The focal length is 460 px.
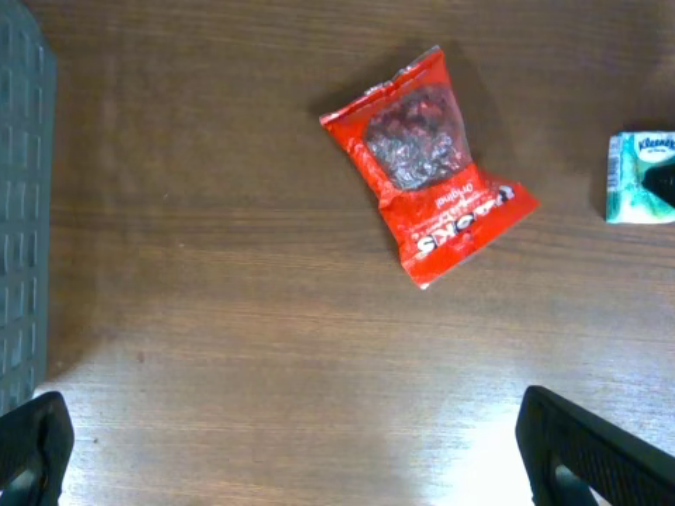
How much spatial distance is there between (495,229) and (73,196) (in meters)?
0.363

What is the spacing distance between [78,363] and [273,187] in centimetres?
23.8

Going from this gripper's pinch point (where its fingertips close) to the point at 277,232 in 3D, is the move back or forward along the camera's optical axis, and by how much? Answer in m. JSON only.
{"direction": "forward", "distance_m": 0.306}

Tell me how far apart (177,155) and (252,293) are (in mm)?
137

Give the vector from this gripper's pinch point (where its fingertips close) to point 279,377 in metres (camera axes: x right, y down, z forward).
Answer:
(-0.045, 0.079, 0.316)

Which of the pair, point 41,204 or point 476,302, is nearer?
point 41,204

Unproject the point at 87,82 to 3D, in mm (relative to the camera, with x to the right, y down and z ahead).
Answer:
(-217, -148, 377)

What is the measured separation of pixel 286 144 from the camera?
396 mm

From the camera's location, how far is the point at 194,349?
0.402m

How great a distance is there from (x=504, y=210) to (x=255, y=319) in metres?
0.230

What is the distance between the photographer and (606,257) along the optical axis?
0.430m

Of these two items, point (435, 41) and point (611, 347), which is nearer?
point (435, 41)

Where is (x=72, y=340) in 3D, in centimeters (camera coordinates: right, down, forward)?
(-24.0, 7.9, 39.1)

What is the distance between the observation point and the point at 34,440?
0.262 feet

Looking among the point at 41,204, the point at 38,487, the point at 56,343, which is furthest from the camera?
the point at 56,343

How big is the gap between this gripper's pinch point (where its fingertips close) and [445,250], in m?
0.312

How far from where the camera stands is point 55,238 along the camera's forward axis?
1.258 ft

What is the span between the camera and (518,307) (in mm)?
426

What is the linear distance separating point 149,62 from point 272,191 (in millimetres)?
153

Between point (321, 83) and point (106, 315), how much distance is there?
0.919ft

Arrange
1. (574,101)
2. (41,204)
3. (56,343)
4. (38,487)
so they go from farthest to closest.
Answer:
(574,101)
(56,343)
(41,204)
(38,487)

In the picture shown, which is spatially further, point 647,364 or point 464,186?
point 647,364

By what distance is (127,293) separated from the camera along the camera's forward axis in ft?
1.289

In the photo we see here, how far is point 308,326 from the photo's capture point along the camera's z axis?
1.345 ft

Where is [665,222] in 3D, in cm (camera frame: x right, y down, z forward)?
(29.3, -2.7, 43.2)

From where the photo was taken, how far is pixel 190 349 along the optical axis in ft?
1.318

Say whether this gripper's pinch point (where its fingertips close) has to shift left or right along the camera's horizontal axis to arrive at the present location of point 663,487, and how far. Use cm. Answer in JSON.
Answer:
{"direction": "right", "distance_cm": 5.2}
